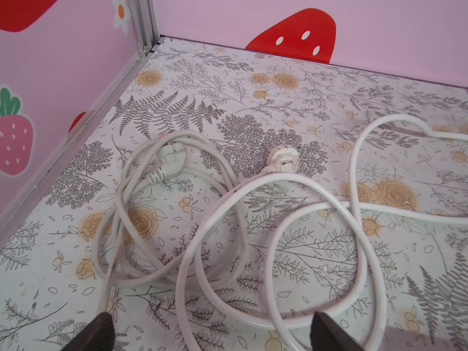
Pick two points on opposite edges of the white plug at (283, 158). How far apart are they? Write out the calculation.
True size ~ 3.3 cm
Edge pixels: (267, 159), (299, 158)
Size in pixels = sqrt((299 - 267)**2 + (159 - 158)**2) = 32 px
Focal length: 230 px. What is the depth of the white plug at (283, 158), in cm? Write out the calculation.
Depth = focal length * true size / size in pixels = 230 * 3.3 / 32 = 23.7 cm
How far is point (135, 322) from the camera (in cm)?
18.5
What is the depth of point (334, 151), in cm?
28.7
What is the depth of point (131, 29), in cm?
43.1
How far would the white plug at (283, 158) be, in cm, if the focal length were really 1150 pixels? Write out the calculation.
Depth = focal length * true size / size in pixels = 1150 * 3.3 / 32 = 118.6 cm
